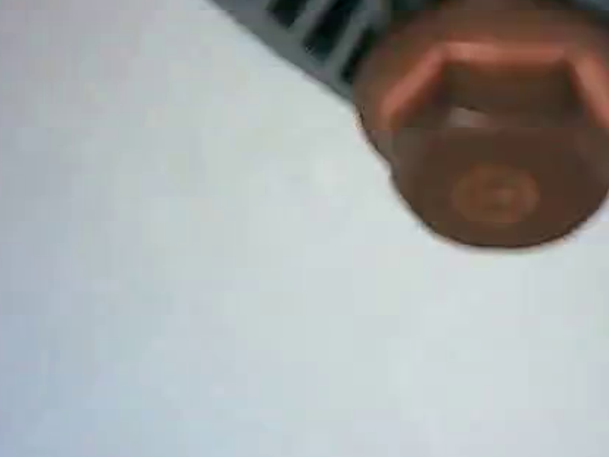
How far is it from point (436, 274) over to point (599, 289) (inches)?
~2.2 in
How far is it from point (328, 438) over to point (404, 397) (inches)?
~1.4 in
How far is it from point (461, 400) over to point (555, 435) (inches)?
~1.4 in
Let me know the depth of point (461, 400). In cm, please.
~25.0 cm
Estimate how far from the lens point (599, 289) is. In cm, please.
~23.2 cm
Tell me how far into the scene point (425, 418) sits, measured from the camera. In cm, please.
~25.4 cm
